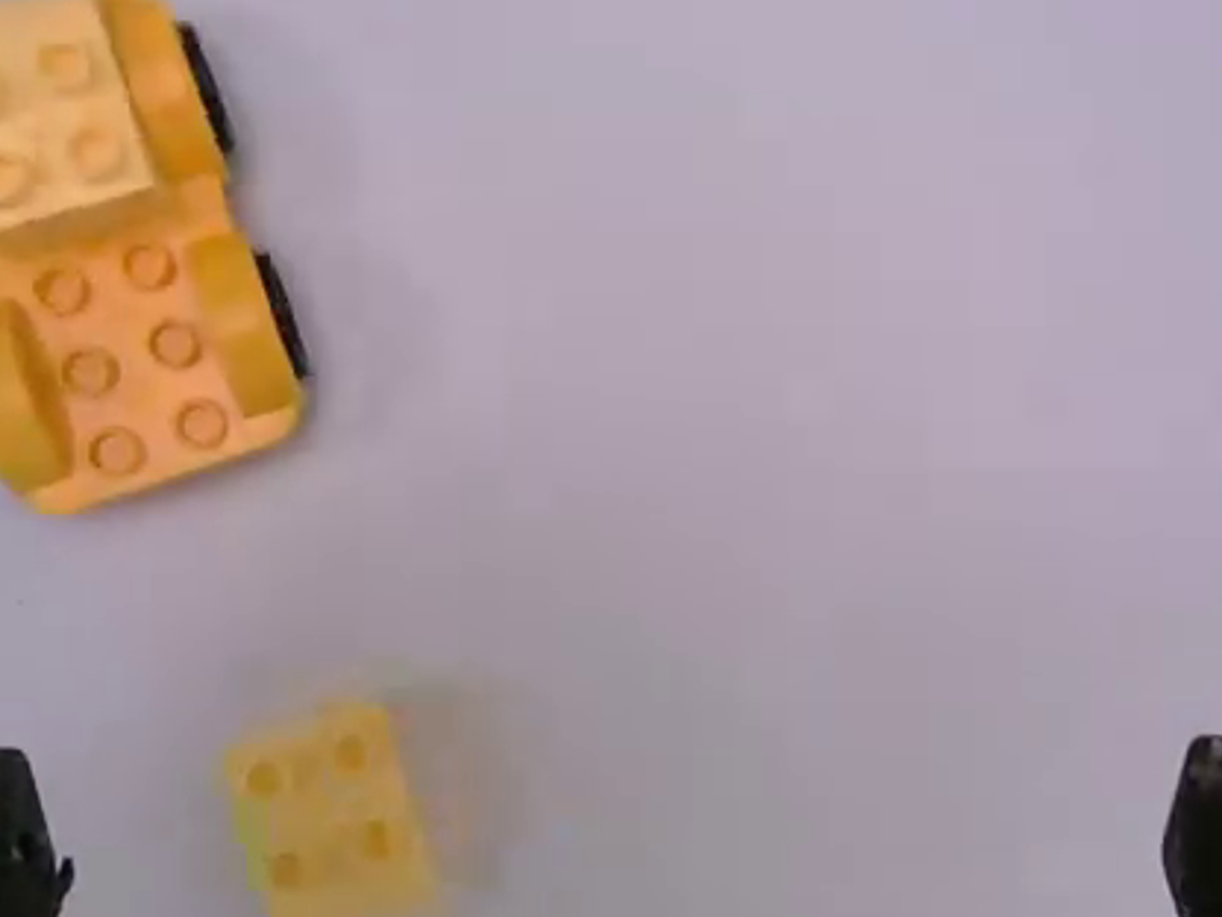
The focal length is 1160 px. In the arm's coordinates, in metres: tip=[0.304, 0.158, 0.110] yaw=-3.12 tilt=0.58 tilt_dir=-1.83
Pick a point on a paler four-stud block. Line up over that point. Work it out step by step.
Paler four-stud block: pixel (36, 113)
Going straight down, the gripper lands at: (483, 630)
Offset right in the image ≈ -0.080 m
Offset up in the image ≈ 0.093 m
Image right, in the arm's axes = (cos(yaw), sin(yaw)) = (cos(-3.12), sin(-3.12)) = (-1.000, -0.022)
Image up, in the arm's axes = (-sin(yaw), cos(yaw)) = (0.022, -1.000)
Move = offset right × image right + offset up × image up = -0.080 × (-1.000, -0.022) + 0.093 × (0.022, -1.000) = (0.082, -0.091) m
Goal = tip + move = (0.304, 0.158) + (0.082, -0.091) = (0.386, 0.067) m
Length of the move = √(0.082² + (-0.091)²) = 0.122 m
Lined up before moving (within 0.02 m)? 0.122 ≥ 0.02, so no
